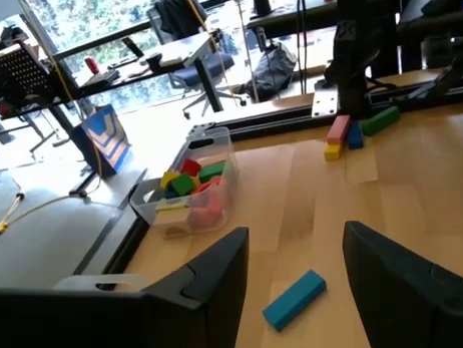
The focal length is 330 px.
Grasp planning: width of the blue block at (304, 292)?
About 2.5 cm, judging by the image.
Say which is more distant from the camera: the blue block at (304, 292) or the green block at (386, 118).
I think the green block.
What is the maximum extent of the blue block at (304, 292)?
It measures roughly 7.5 cm.
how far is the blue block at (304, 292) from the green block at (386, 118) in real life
I get 36.6 cm.
